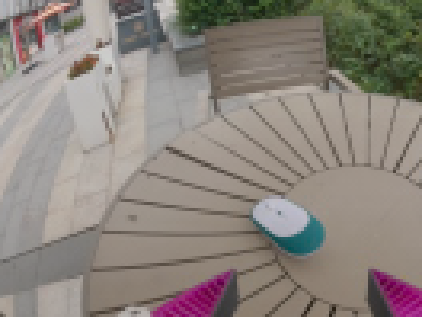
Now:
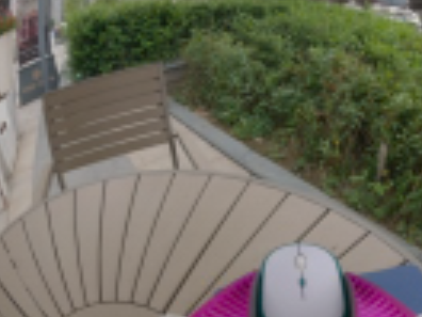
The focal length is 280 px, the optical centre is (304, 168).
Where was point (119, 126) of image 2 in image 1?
[282, 65]
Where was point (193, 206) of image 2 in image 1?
[393, 117]
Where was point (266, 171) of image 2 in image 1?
hidden
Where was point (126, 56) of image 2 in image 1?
[243, 12]
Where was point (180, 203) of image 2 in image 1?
[383, 114]
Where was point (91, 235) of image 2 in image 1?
[314, 127]
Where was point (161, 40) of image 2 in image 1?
[279, 0]
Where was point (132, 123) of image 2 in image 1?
[294, 64]
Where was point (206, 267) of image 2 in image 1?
[414, 150]
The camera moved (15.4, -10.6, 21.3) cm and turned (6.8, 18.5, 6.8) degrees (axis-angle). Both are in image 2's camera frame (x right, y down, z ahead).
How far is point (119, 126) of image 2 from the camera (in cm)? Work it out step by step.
Match in image 1: (282, 65)
Lens distortion: too large to triangulate
Depth ~ 75.8 cm
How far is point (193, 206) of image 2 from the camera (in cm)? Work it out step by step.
Match in image 1: (393, 117)
Lens distortion: too large to triangulate
Depth ~ 39.4 cm
